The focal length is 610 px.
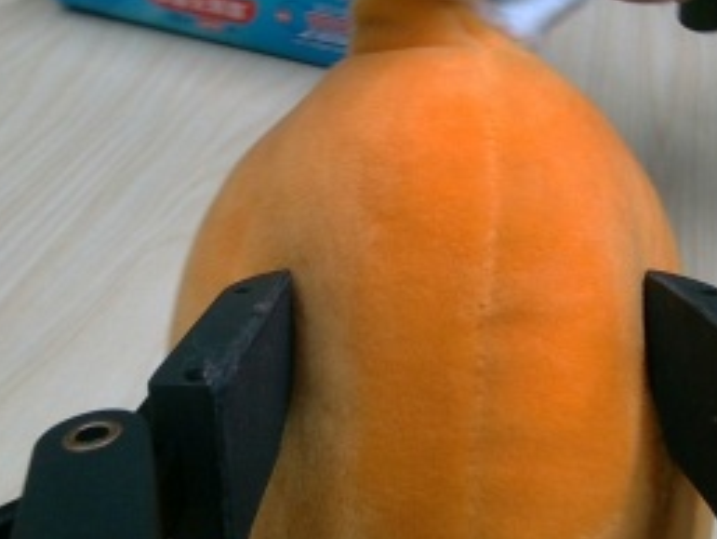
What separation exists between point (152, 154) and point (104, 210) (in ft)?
0.117

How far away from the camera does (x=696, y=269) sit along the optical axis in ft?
0.739

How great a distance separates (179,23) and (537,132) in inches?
10.73

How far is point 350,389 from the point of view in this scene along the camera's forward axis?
0.078 metres

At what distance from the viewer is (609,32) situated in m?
0.343

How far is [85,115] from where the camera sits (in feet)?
0.927

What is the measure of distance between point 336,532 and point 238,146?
0.719ft

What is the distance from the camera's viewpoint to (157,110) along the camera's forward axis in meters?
0.285

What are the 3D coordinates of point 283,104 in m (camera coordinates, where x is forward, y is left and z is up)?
(0.289, 0.035, 0.077)

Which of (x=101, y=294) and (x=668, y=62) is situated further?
(x=668, y=62)

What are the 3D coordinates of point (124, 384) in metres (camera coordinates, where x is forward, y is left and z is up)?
(0.194, 0.072, -0.036)

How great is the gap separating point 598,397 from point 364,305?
3.2 cm

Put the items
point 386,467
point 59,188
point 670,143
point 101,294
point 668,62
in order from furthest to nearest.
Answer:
point 668,62 > point 670,143 > point 59,188 > point 101,294 > point 386,467

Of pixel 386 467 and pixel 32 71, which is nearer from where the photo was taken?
pixel 386 467

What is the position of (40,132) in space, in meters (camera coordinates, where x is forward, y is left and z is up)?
(0.274, 0.137, 0.059)

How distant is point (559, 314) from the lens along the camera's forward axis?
0.078 metres

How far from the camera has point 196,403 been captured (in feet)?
0.210

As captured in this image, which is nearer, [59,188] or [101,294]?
[101,294]

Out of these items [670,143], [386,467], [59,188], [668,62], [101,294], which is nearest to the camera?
[386,467]

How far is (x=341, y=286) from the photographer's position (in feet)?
0.275

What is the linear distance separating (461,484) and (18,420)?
0.531 ft

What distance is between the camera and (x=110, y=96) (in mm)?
292

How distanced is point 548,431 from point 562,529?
0.011 meters
